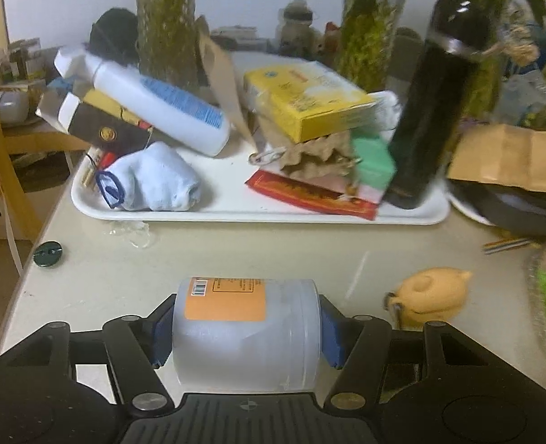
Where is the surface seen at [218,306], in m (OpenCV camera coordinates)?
(-0.021, 0.033, 0.126)

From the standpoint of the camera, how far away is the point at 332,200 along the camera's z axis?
0.35m

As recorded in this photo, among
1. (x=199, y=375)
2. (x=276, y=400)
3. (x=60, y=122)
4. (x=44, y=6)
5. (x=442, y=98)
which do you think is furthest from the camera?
(x=44, y=6)

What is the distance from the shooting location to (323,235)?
0.33 metres

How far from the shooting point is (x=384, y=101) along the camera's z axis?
35.1 centimetres

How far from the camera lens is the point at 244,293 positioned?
132mm

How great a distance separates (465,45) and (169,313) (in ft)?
1.02

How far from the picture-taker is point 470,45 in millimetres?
233

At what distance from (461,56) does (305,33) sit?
0.53m

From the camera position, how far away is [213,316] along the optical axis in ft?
0.41

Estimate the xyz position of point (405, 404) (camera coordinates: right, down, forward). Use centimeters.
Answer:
(2.8, 3.7, 5.8)

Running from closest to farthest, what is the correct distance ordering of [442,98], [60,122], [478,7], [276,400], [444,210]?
[276,400]
[478,7]
[442,98]
[60,122]
[444,210]

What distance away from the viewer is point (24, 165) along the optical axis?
0.66 meters

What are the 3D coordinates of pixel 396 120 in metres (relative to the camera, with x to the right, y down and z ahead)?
(0.141, -0.113, 0.349)

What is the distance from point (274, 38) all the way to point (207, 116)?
20.49 inches

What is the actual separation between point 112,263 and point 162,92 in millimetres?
192

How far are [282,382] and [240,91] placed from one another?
294mm

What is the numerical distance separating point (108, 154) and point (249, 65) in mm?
192

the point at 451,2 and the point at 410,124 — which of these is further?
the point at 410,124

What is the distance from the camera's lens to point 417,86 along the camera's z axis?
0.29 metres

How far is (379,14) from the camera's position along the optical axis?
0.33 metres

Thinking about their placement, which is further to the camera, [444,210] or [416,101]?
[444,210]

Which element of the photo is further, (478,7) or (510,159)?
(510,159)
